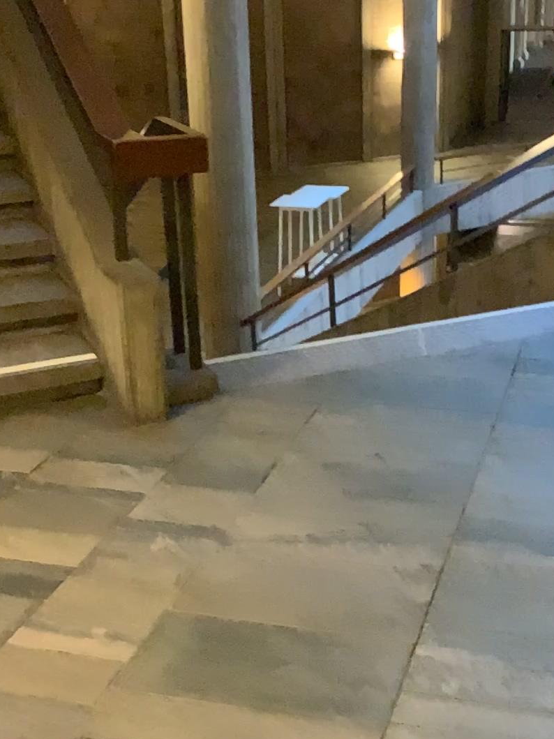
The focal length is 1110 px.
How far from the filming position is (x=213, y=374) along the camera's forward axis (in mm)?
4035

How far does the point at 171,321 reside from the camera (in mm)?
3873

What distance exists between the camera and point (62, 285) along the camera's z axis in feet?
13.6

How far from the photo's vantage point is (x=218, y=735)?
2.21 m

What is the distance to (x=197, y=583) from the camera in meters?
2.76

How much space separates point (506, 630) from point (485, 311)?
237 centimetres

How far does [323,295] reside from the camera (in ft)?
16.0

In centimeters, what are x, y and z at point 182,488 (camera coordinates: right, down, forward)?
(-27, 35, 324)

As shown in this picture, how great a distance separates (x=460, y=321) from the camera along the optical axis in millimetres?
4566

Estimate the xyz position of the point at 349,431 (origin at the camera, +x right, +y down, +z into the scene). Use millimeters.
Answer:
(235, 200, 3566)

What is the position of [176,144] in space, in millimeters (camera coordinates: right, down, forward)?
(-317, -718, 3541)

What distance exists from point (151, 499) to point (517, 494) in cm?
104

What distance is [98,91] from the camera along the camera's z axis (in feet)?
12.2

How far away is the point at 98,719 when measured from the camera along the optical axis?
2270 millimetres

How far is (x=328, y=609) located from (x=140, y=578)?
0.49m
